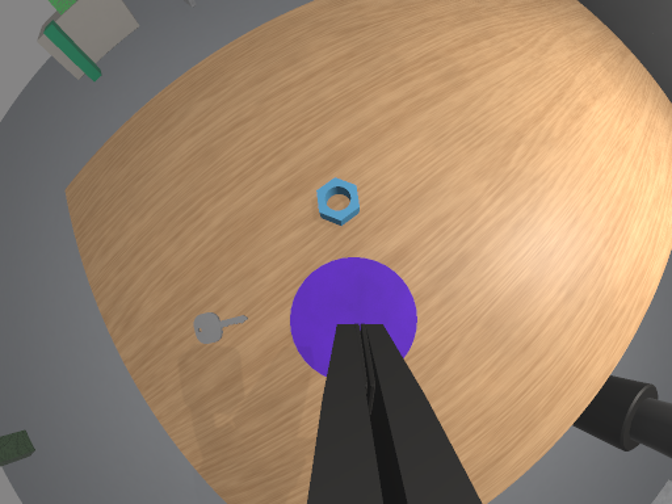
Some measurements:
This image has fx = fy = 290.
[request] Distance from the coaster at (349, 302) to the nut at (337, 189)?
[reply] It comes to 4 in.
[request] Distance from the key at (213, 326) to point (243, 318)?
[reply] It comes to 1 in.
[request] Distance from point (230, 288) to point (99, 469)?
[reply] It comes to 79 in.
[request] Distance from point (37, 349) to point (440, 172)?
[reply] It comes to 94 in.
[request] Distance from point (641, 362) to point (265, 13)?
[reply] It comes to 126 in.
